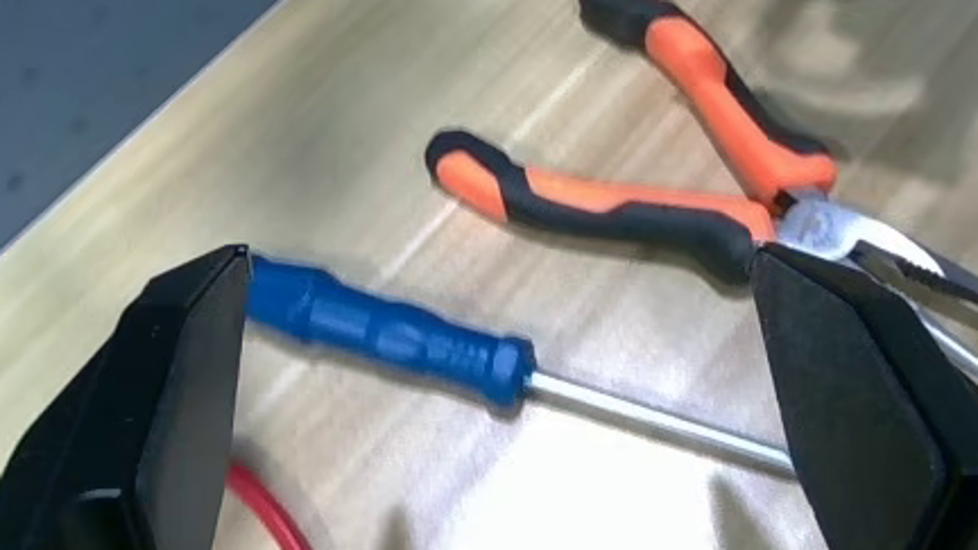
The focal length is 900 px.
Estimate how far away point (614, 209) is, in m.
0.237
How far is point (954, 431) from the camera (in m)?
0.084
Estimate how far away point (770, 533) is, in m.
0.207
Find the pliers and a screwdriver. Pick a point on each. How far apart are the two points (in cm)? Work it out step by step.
Pliers: pixel (782, 168), depth ≈ 24.4 cm
Screwdriver: pixel (304, 304), depth ≈ 23.7 cm
Gap in the image plane ≈ 13.4 cm
Depth gap = 24.4 - 23.7 = 0.7 cm
Total distance = √(gap in the image plane² + depth gap²) = √(13.4² + 0.7²) = 13.4 cm
